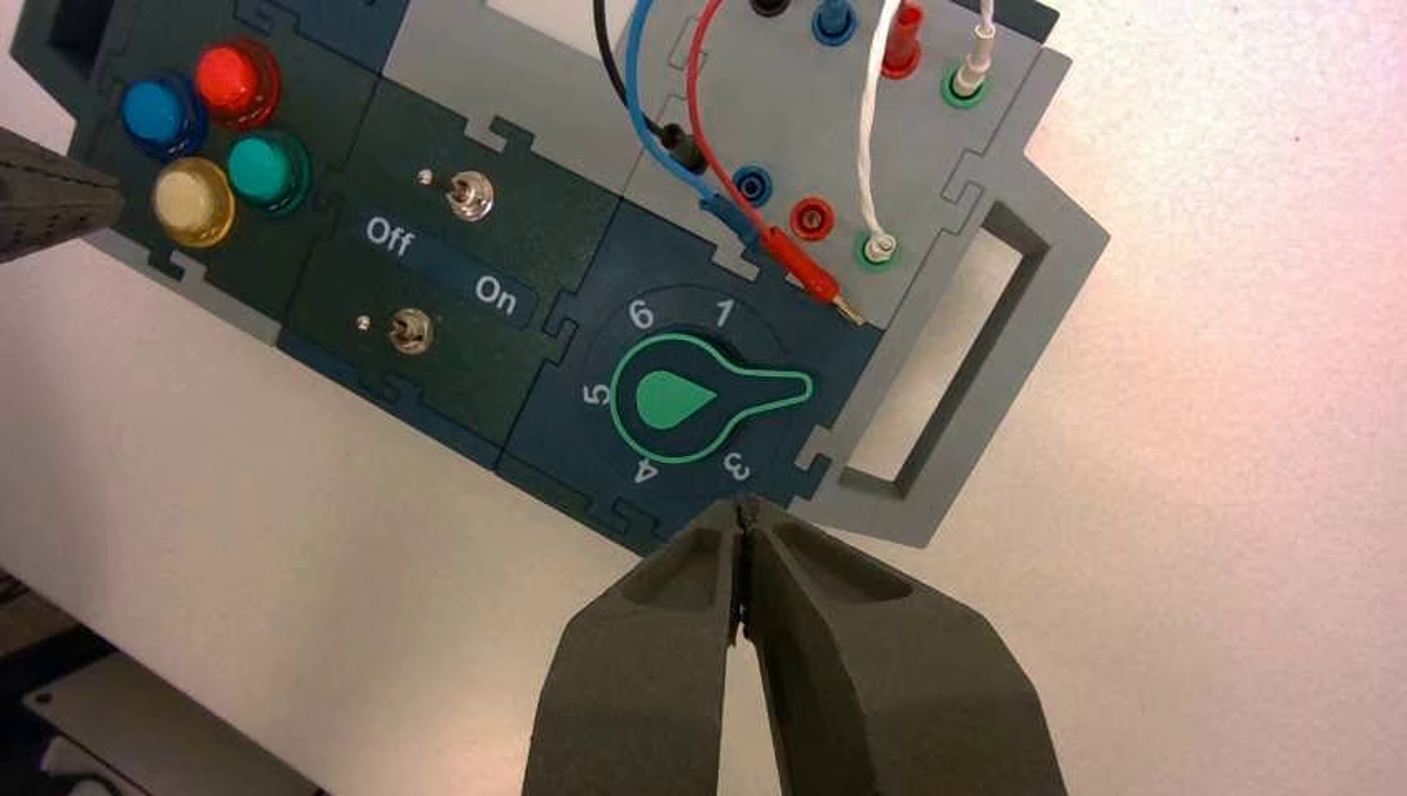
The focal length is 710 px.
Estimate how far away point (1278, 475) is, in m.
0.288
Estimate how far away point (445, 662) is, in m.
0.359
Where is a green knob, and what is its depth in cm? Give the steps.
Position in the image: (682, 398)
Opposite edges: (686, 462), (723, 354)
Span in the image = √((723 − 686)² + (462 − 354)²) = 114 px
Actual span ≈ 3.6 cm
Depth = focal length × actual span / span in the image = 710 × 3.6 / 114 = 22.4 cm
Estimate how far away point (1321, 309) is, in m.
0.279
